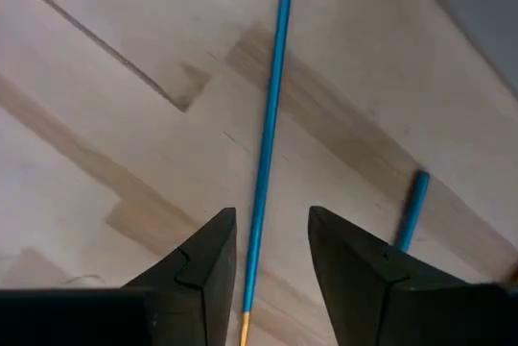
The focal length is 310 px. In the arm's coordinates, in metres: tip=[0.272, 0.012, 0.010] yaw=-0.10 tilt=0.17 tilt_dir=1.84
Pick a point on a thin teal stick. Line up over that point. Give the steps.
Thin teal stick: pixel (251, 275)
Spot straight below the gripper: (277, 206)
Gap right in the picture: about -0.010 m
Gap up in the picture: about -0.030 m
Picture right, in the arm's axes = (cos(yaw), sin(yaw)) = (cos(-0.10), sin(-0.10)) = (0.995, -0.100)
Picture up, in the arm's axes = (-sin(yaw), cos(yaw)) = (0.100, 0.995)
Move = gap right * picture right + gap up * picture up = -0.010 * (0.995, -0.100) + (-0.030) * (0.100, 0.995) = (-0.013, -0.029) m
New position = tip + move = (0.272, 0.012) + (-0.013, -0.029) = (0.259, -0.017) m
Length of the move = sqrt((-0.013)^2 + (-0.029)^2) = 0.032 m
Lined up before the move (within 0.02 m)? 0.032 >= 0.02, so no
